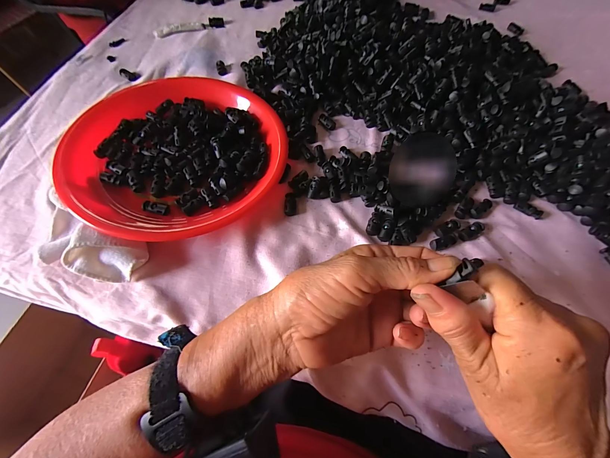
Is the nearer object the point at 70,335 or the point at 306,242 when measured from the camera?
the point at 306,242

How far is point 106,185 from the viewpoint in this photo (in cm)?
31.4

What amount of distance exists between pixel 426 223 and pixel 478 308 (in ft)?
0.523

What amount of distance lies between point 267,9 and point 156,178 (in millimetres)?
426

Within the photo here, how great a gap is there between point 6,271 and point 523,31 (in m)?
0.818

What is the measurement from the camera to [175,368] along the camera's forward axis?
0.180m

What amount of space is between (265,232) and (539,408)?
256 millimetres

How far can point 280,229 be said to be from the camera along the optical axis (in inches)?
12.36

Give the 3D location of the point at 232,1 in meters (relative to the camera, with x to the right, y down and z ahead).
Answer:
(-0.145, -0.451, 0.539)

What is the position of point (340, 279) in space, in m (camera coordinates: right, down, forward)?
(0.021, 0.030, 0.161)

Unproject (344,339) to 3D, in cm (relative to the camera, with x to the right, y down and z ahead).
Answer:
(2.7, 7.6, 18.6)

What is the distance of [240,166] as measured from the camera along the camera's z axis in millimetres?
329

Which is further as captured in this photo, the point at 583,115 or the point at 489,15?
the point at 489,15

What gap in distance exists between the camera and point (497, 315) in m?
0.154

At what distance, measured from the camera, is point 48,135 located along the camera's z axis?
385 mm

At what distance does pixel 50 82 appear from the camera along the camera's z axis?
0.421m

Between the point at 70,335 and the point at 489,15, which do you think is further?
the point at 70,335

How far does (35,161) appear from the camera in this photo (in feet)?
1.186

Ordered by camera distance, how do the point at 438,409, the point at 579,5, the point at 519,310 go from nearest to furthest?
the point at 519,310
the point at 438,409
the point at 579,5

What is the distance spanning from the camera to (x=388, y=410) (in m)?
0.242

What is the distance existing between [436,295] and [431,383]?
0.464 ft

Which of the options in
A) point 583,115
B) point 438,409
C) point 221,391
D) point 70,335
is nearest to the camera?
point 221,391

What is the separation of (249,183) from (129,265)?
154mm
